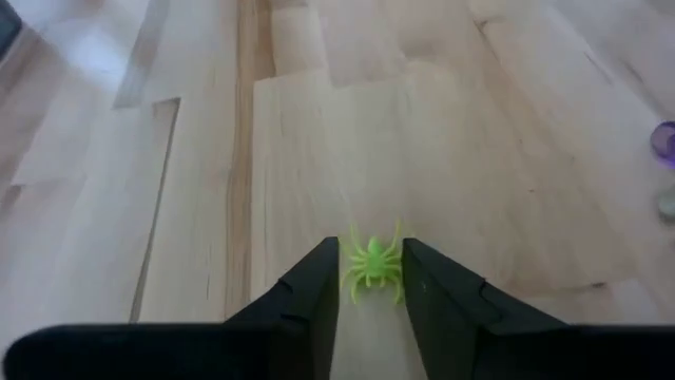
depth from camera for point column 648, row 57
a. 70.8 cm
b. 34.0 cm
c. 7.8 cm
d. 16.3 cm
d

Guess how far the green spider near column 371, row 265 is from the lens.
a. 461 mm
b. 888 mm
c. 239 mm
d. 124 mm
d

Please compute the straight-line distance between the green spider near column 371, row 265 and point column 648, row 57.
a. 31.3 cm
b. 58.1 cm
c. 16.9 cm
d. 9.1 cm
c

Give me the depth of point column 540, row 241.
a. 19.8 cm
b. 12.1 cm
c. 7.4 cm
b

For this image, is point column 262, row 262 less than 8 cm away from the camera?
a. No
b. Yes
a

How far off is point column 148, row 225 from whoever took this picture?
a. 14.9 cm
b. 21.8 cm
a

